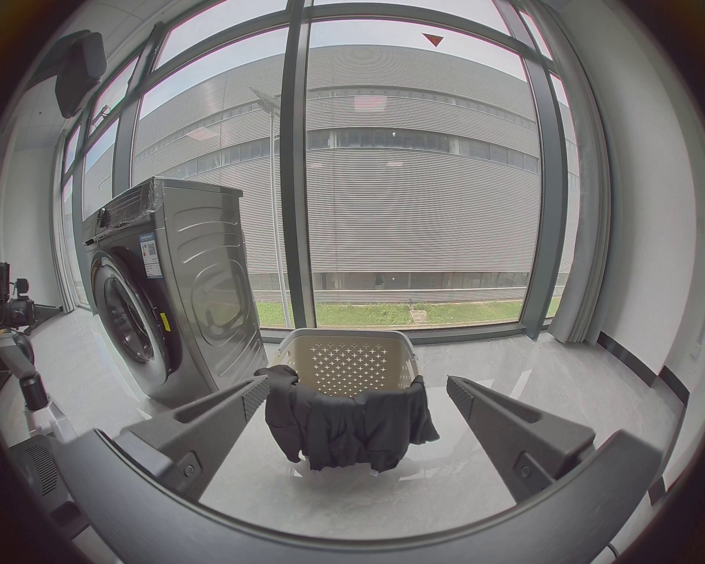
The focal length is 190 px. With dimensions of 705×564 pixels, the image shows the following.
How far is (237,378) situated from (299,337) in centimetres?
30.7

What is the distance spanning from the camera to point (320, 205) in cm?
89.2

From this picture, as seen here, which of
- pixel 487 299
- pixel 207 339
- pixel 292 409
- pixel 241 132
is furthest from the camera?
pixel 487 299

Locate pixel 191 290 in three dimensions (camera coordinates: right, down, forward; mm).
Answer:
(-429, 22, 417)

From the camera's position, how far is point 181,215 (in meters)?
0.368

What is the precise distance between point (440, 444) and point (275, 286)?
104.5cm

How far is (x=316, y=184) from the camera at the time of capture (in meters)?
0.859

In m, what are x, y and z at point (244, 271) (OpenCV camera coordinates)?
(-0.422, -0.039, 0.685)

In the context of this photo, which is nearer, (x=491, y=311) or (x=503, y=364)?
(x=503, y=364)

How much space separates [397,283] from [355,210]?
43.7 centimetres

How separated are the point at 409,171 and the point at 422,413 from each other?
0.961m

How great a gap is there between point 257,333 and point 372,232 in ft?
2.352

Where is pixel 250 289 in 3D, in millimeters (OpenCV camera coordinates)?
(-420, 31, 734)

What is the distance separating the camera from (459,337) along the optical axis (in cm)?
103.2

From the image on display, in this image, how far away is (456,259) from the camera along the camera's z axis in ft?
3.169

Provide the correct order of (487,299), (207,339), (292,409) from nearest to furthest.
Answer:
(292,409)
(207,339)
(487,299)

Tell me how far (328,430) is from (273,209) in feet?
3.090

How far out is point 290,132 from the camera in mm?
652

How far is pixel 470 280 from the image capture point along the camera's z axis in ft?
3.287

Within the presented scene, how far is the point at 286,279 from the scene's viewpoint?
100.6 cm

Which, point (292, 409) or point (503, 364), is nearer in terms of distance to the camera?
point (292, 409)

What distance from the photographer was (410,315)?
1077 millimetres
